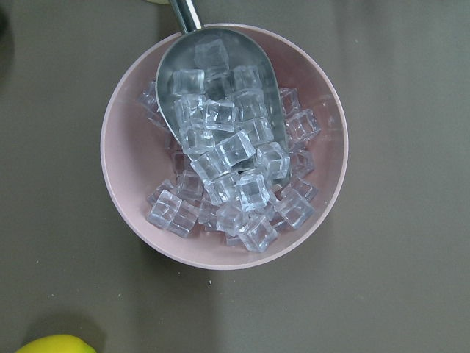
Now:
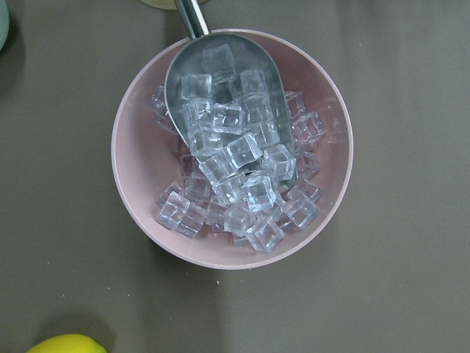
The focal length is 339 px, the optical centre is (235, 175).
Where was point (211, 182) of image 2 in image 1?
[204, 181]
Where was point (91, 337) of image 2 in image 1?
[80, 337]
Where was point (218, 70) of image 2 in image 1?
[211, 65]
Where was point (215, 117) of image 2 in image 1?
[208, 114]
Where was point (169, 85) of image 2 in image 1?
[160, 80]
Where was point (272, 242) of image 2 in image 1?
[265, 241]
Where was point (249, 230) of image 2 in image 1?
[242, 229]
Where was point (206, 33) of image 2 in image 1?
[199, 27]
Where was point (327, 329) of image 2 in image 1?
[321, 329]
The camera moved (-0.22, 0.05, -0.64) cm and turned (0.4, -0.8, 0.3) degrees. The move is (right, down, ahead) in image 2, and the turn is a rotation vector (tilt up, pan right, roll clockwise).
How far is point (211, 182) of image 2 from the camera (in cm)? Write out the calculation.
Same point in image 1: (204, 181)
Lens distortion: small
Corrected for the turn = (204, 181) rotated by (-0.4, 0.8, -0.3) degrees = (209, 184)
Shift in x = 209 − 211 = -2 px, too small to triangulate
Depth by eye ≈ 29.4 cm
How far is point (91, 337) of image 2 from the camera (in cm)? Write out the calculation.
Same point in image 1: (80, 337)
Lens distortion: small
Corrected for the turn = (80, 337) rotated by (-0.4, 0.8, -0.3) degrees = (86, 340)
Shift in x = 86 − 91 = -5 px, too small to triangulate
Depth by eye ≈ 37.0 cm
